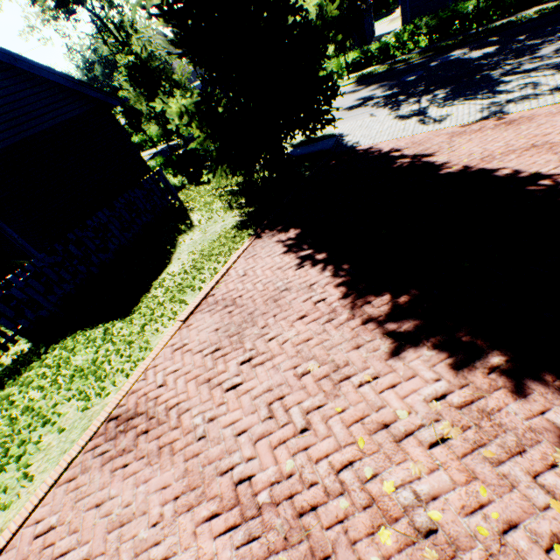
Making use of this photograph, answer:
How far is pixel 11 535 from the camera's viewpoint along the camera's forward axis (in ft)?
11.1

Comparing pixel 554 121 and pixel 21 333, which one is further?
pixel 554 121

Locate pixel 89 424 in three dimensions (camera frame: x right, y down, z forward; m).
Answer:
(-2.95, 2.24, 4.34)

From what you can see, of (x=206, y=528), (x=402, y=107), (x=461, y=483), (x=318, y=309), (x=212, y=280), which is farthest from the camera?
(x=402, y=107)

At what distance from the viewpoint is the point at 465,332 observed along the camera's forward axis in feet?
11.1

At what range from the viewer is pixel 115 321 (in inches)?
253

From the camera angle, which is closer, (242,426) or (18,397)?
(242,426)

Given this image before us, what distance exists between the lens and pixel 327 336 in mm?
4039

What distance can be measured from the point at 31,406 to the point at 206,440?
387 cm

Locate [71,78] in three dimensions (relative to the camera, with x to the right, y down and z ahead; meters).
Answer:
(-7.00, -6.77, 9.40)

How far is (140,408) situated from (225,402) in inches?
57.8

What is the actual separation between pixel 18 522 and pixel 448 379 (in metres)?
5.41

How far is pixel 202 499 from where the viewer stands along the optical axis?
2.96 m

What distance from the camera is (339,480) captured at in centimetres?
266

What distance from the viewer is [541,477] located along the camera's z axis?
7.24 feet

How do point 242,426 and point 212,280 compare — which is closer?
point 242,426

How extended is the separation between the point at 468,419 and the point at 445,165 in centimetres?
679

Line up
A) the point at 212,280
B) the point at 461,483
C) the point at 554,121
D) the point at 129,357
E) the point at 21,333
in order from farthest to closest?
the point at 554,121 > the point at 21,333 > the point at 212,280 > the point at 129,357 > the point at 461,483

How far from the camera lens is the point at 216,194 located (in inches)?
417

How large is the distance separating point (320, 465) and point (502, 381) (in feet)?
6.60

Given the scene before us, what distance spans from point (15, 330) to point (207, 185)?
952 cm

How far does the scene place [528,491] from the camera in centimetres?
218

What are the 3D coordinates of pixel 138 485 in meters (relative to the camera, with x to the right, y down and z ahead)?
(-1.68, 2.44, 3.33)
